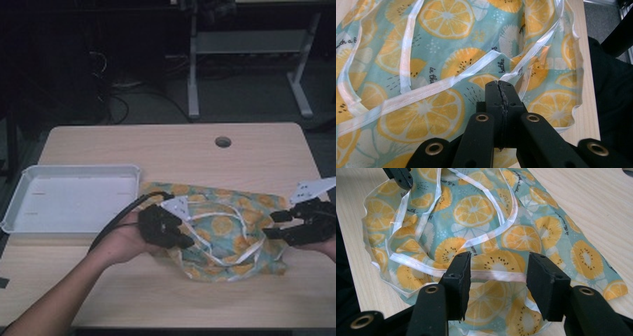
estimated 3D distance, the cloth at x=442, y=105 to the spot at pixel x=599, y=111: 28 cm
the cloth at x=442, y=105 range from camera: 10 cm
camera depth of the spot at pixel x=419, y=64: 13 cm
closer to camera (the spot at pixel x=590, y=123 vs the spot at pixel x=599, y=111): the spot at pixel x=590, y=123
deeper object, the spot at pixel x=350, y=114 vs the spot at pixel x=611, y=46: the spot at pixel x=611, y=46
sensor-to-spot at pixel x=406, y=37 distance: 13 cm
